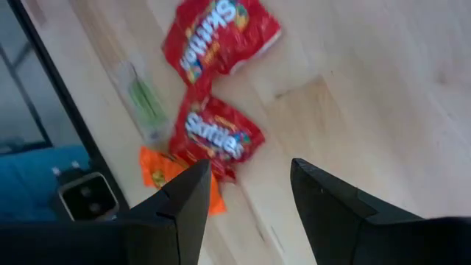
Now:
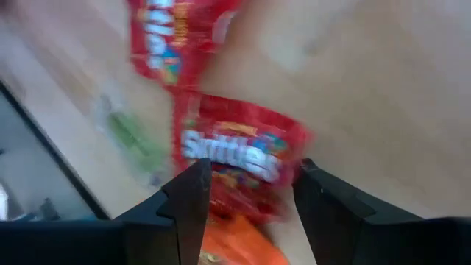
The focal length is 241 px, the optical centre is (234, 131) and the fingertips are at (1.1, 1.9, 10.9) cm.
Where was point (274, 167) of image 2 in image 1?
[240, 151]
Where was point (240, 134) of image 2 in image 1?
[226, 127]
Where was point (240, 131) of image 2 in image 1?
[227, 125]
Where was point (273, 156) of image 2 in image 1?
[241, 145]
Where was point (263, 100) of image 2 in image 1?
[245, 112]
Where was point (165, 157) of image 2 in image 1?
[169, 122]
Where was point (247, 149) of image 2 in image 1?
[228, 137]
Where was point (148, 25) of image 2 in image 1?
[190, 42]
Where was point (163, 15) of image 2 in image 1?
[201, 42]
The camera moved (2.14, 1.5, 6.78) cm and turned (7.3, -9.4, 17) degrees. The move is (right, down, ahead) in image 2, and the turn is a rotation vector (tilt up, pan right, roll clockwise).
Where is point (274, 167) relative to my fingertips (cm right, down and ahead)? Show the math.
Same point in image 1: (240, 151)
Lens distortion: small, but the point shifts too little to triangulate reliably
Estimated depth: about 9.6 cm
Right of the camera = (x - centre x) * depth / focal length = (274 - 234) * 9.6 / 241 = 1.6 cm
Down from the camera = (y - centre y) * depth / focal length = (167 - 131) * 9.6 / 241 = 1.4 cm
Offset = (right, down, depth) - fingertips = (1.6, 1.4, 9.6) - (1.1, 1.9, 10.9) = (0.5, -0.5, -1.3) cm
Is that point where the fingertips would close? yes
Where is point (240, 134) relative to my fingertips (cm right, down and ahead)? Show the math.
Same point in image 1: (226, 127)
Lens distortion: small
Without the rotation = (226, 127) rotated by (-7.3, 9.4, -17) degrees = (269, 154)
Disparity in x = 269 - 240 = 29 px
Pixels from centre = 269 - 234 = 35 px
Depth = (focal length * move right - pixels from centre * move ahead) / disparity = (241 * 2.14 - 35 * 6.78) / 29 = (515.74 - 237.3) / 29 = 278.44 / 29 = 9.6 cm
Right of the camera = (x - centre x) * depth / focal length = (240 - 234) * 9.6 / 241 = 0.2 cm
Down from the camera = (y - centre y) * depth / focal length = (134 - 131) * 9.6 / 241 = 0.1 cm
Offset = (right, down, depth) - fingertips = (0.2, 0.1, 9.6) - (1.1, 1.9, 10.9) = (-0.9, -1.8, -1.3) cm
Is that point where the fingertips would close? no
